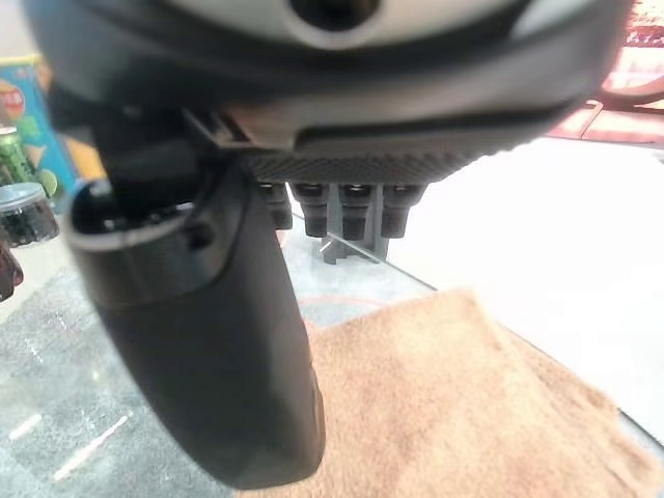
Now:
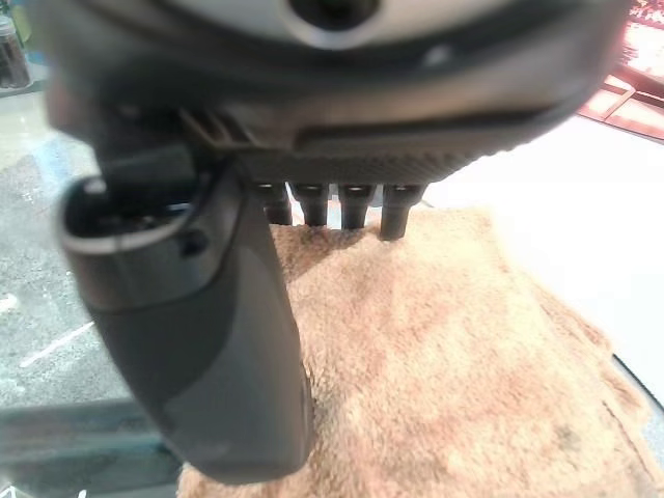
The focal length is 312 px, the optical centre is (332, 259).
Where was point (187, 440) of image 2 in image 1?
on the gripper
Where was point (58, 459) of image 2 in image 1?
out of view
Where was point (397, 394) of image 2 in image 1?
out of view
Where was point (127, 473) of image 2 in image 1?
out of view
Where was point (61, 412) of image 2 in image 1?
out of view
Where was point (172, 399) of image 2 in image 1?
on the gripper
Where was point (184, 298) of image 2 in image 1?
on the gripper
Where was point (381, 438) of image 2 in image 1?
out of view
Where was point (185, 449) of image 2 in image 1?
on the gripper
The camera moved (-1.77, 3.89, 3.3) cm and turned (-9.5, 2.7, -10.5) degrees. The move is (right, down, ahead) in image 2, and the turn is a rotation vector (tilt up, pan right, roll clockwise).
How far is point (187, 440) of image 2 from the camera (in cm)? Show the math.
Match in image 1: it moves with the camera, so can't triangulate
Depth: about 6.9 cm
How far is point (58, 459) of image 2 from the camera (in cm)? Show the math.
Match in image 1: out of view, so can't triangulate
Depth: about 11.7 cm
